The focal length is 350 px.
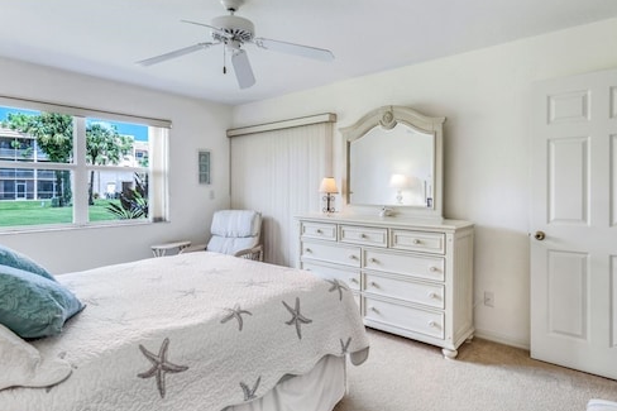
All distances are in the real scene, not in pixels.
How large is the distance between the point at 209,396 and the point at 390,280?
1.89 m

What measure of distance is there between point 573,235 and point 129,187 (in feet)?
14.2

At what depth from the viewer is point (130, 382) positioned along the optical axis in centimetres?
118

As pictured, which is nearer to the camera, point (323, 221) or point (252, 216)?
point (323, 221)

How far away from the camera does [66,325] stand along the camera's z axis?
55.1 inches

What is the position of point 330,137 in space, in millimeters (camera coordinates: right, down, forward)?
(256, -761, 3862)

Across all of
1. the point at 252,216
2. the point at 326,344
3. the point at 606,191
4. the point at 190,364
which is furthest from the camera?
the point at 252,216

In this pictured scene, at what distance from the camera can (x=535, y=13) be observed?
7.29 feet

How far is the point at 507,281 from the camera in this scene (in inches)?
109

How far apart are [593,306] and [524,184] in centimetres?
96

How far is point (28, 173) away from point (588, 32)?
487 cm

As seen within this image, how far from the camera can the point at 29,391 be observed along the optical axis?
102 cm

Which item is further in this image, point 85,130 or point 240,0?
point 85,130

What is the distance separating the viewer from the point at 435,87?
3105 mm

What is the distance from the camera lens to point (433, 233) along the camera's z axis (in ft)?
8.71

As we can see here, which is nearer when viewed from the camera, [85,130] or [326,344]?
[326,344]

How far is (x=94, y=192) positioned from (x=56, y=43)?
5.16ft

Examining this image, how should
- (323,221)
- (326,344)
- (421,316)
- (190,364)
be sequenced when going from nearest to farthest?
(190,364) < (326,344) < (421,316) < (323,221)

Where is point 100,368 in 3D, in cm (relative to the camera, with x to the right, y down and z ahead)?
(-65, 51, 115)

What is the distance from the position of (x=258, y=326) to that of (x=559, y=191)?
2266 mm

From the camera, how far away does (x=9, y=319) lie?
1174 mm

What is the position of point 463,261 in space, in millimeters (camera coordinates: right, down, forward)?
(1233, 438, 2740)

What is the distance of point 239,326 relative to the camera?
5.02ft
